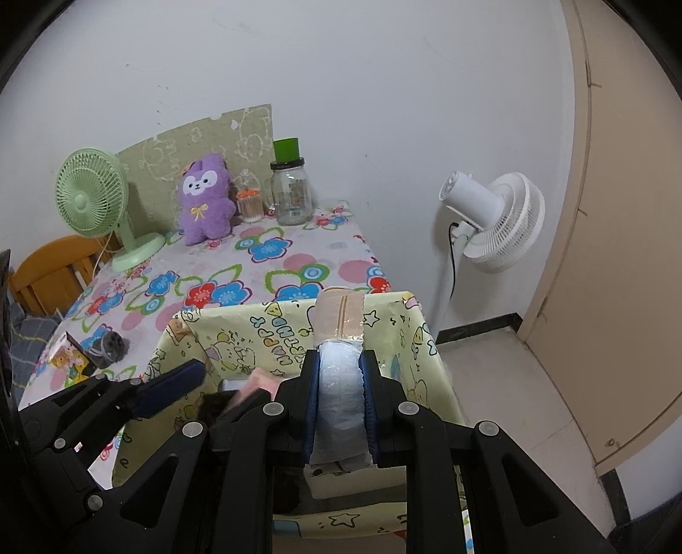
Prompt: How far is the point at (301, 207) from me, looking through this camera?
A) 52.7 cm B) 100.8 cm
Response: A) 52.7 cm

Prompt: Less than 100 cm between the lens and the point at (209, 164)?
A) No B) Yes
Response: B) Yes

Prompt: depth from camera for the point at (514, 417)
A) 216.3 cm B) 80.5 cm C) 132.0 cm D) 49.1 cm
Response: B) 80.5 cm

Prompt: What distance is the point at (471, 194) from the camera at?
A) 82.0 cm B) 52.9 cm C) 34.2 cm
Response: B) 52.9 cm

